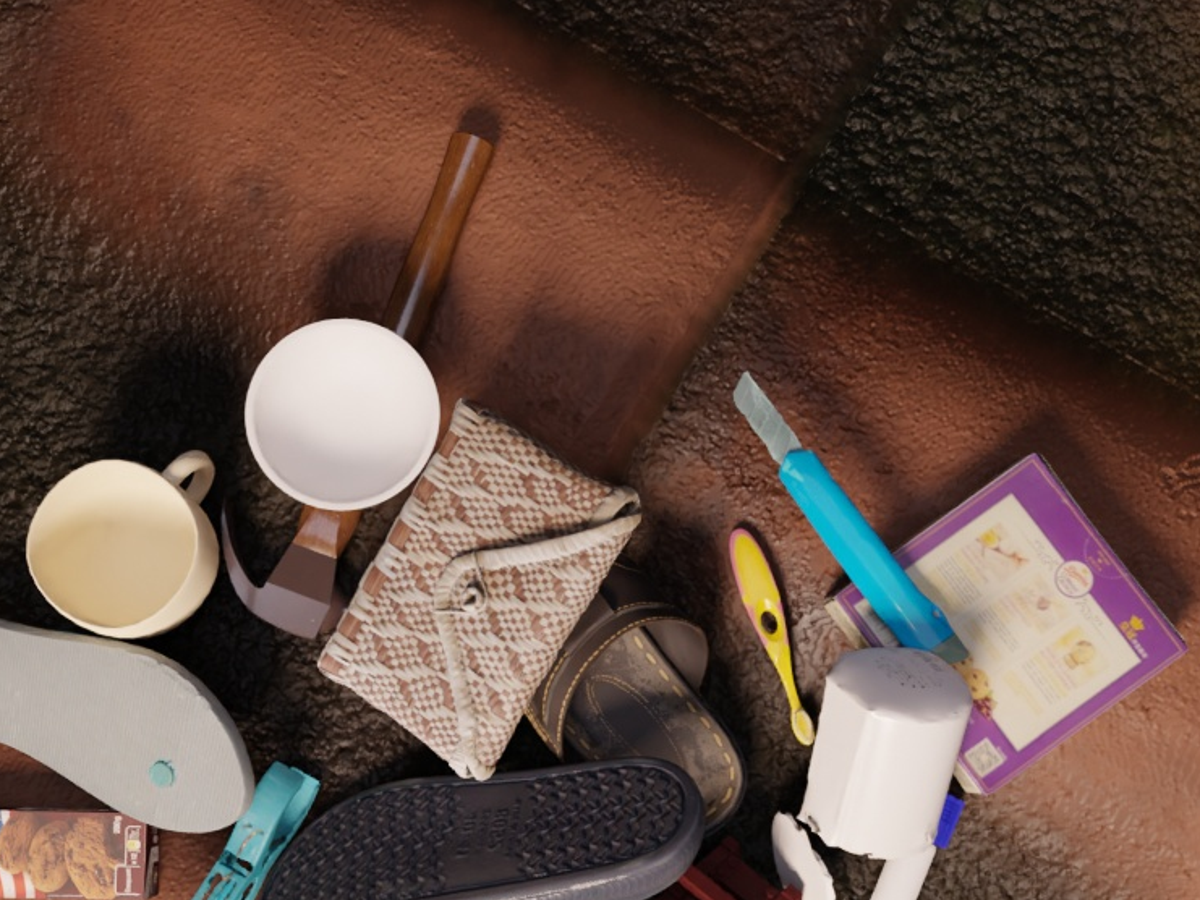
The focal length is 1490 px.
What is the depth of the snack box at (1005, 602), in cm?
86.4
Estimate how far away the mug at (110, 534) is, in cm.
86.6
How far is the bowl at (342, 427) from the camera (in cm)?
86.4
